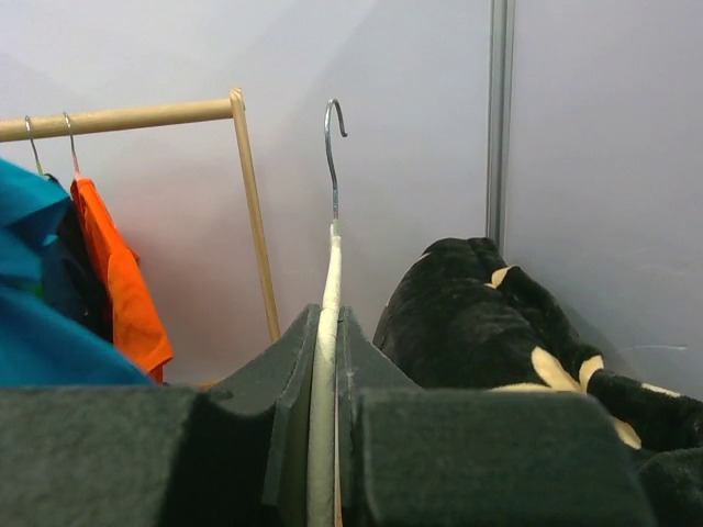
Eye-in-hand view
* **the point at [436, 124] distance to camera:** 30.5 in
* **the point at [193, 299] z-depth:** 35.4 in
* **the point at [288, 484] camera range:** 2.5 in
